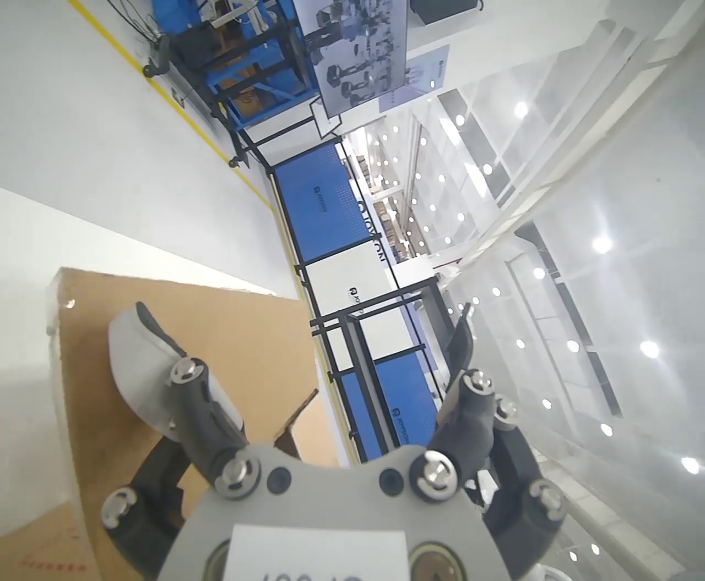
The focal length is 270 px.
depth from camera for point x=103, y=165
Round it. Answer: about 1.1 meters
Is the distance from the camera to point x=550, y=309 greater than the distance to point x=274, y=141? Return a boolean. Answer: true
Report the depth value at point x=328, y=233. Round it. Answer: about 3.4 meters
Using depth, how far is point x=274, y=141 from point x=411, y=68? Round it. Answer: about 1.8 meters
